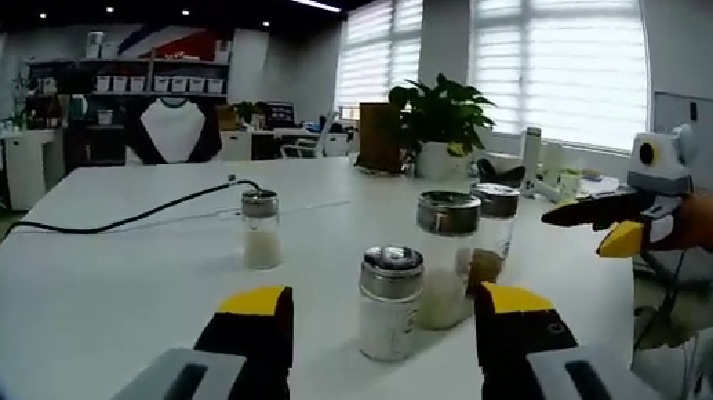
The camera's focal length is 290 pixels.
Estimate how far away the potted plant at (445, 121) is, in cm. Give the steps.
Physical size ≈ 33.3 cm
Edge pixels: (435, 83), (459, 175)
Apparent size = sqrt((459 - 435)^2 + (175 - 83)^2) = 95 px
Distance = focal length * physical size / apparent size = 290 * 33.3 / 95 = 101.7 cm
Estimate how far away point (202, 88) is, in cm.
392.3
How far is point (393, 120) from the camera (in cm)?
101.3
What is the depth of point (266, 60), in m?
4.83
